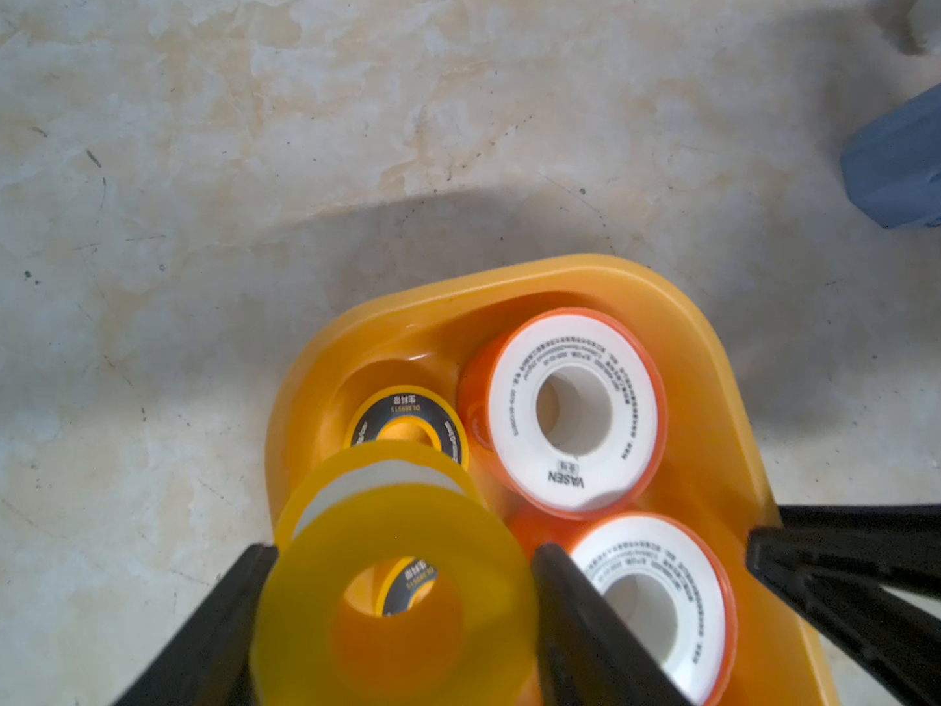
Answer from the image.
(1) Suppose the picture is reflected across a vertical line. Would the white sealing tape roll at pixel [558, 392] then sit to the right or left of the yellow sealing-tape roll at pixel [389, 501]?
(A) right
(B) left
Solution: (B)
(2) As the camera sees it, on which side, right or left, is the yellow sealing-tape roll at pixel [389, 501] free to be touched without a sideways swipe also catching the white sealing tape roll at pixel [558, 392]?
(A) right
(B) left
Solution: (B)
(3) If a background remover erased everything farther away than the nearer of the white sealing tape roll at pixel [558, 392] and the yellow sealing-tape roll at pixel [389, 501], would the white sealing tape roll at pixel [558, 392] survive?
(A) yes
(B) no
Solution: (B)
